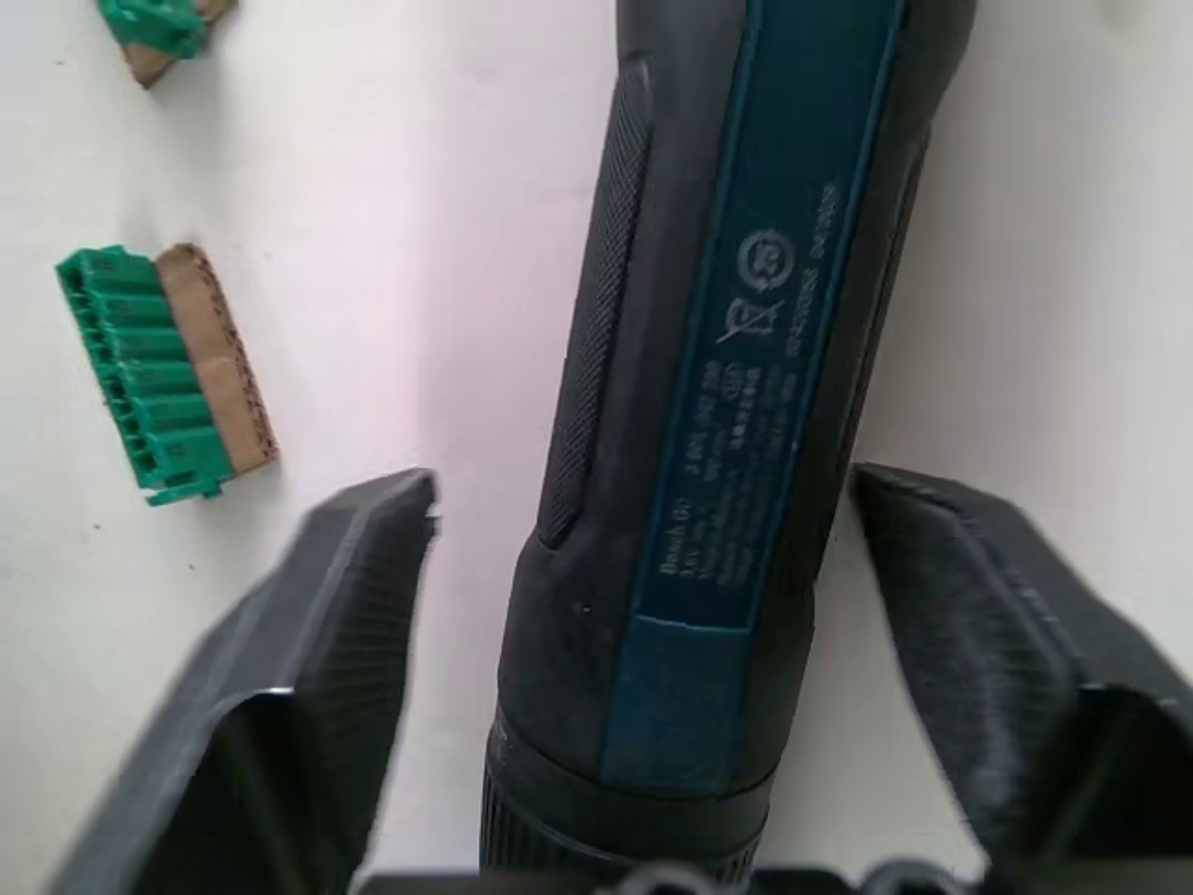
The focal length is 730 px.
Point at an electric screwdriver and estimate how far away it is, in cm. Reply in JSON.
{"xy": [772, 122], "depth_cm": 7.0}
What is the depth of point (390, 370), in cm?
12.4
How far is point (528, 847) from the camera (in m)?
0.094
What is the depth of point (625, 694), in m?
0.085
